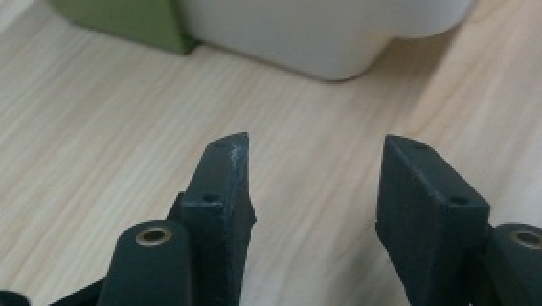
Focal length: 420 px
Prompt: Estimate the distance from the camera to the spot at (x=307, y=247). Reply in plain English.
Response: The depth of the spot at (x=307, y=247) is 13.9 cm.

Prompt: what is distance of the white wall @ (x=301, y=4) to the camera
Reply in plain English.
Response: The z-distance from the camera to the white wall @ (x=301, y=4) is 13.6 cm.

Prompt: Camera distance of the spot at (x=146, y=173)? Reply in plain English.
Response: The depth of the spot at (x=146, y=173) is 18.3 cm.

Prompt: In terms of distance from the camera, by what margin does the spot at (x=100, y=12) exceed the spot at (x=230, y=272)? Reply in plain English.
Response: The spot at (x=100, y=12) is more remote from the camera than the spot at (x=230, y=272) by 15.0 cm.

